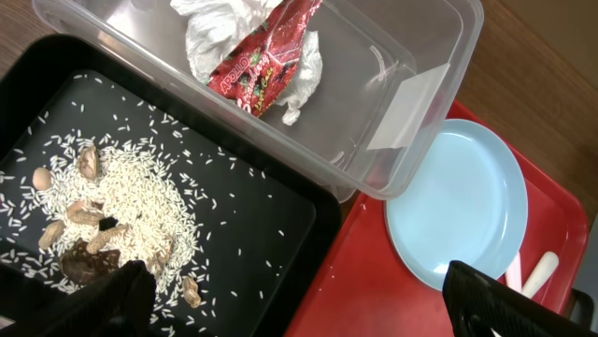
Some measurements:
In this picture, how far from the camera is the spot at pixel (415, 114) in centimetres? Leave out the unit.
24.7
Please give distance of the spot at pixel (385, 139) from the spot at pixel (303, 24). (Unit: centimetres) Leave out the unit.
11.8
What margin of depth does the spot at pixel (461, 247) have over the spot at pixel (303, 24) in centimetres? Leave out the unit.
9.8
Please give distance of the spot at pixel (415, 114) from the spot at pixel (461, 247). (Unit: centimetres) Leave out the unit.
18.5
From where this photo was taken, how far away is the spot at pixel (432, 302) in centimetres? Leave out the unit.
32.8
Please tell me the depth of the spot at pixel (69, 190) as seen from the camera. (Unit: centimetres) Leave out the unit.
24.2
